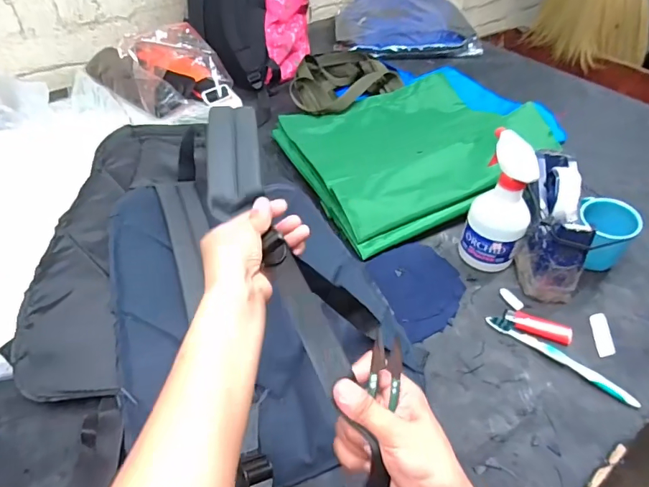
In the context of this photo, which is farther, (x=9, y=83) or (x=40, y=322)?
(x=9, y=83)

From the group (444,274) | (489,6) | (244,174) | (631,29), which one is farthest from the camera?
(489,6)

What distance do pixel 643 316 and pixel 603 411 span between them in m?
0.174

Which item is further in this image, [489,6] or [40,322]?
[489,6]

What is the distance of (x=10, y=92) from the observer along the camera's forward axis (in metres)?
0.874

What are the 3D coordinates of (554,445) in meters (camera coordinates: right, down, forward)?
(0.243, 0.213, 0.454)

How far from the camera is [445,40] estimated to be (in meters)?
1.124

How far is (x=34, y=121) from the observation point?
844 millimetres

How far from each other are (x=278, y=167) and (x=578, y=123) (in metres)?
0.682

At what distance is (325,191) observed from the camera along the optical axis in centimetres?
70.3

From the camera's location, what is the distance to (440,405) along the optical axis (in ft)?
1.604

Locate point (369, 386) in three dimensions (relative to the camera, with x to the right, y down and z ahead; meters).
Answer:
(0.034, 0.106, 0.321)

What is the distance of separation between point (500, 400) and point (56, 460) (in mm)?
485

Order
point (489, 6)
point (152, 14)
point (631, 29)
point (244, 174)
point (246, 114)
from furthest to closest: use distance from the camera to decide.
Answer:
point (489, 6), point (631, 29), point (152, 14), point (246, 114), point (244, 174)

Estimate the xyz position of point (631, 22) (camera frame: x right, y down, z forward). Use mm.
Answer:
(1019, -733, 1428)

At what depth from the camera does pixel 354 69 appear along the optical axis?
38.78 inches

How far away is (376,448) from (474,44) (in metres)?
1.115

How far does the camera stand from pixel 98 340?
48.7cm

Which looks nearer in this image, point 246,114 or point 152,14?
point 246,114

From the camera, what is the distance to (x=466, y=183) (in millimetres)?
652

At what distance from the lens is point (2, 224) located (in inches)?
25.12

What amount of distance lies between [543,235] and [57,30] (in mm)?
1090

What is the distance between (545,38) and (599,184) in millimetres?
1140
